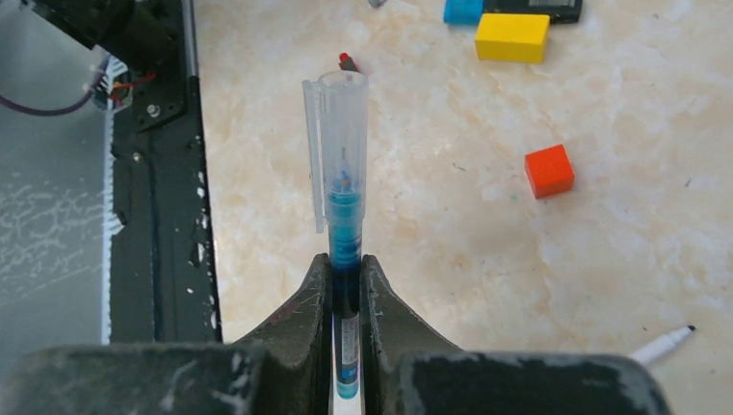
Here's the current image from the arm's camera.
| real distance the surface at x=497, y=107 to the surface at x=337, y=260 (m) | 0.249 |
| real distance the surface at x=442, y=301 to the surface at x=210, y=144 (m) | 0.278 |
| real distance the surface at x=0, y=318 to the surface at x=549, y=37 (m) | 0.611 |
